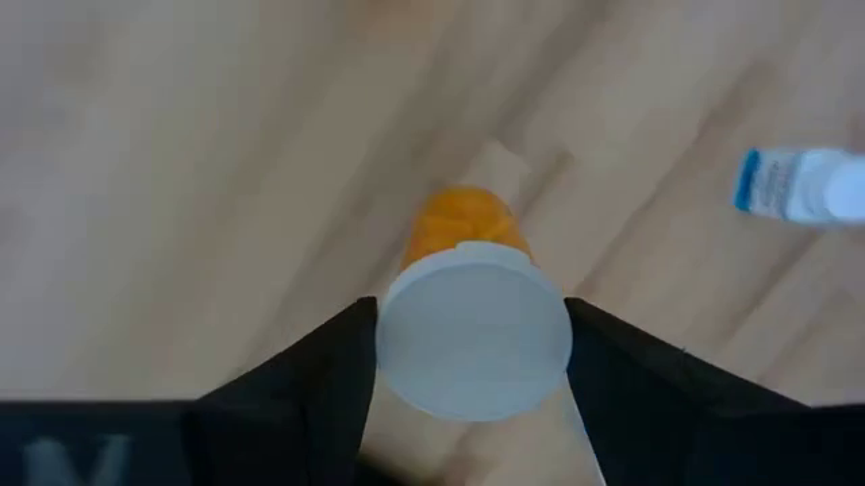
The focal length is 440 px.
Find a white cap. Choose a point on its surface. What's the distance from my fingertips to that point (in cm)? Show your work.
Where the fingertips would meet: pixel (476, 323), depth ≈ 11.0 cm
White cap: pixel (473, 331), depth ≈ 9.5 cm
Forward = object depth - fingertip depth = 9.5 - 11.0 = -1.5 cm
Right of the fingertips ≈ -0.2 cm
Down from the fingertips ≈ -0.1 cm
Total distance = √(forward² + right² + down²) = √((-1.5)² + (-0.2)² + (-0.1)²) = 1.5 cm
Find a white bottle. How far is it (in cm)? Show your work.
Location: (800, 186)
Edges: (799, 150), (799, 222)
Span in the image = 222 - 150 = 72 px
Actual span ≈ 4.9 cm
Depth = focal length · actual span / span in the image = 440 · 4.9 / 72 = 29.9 cm
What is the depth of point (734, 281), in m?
0.365
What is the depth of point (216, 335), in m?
0.213
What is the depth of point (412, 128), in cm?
33.4
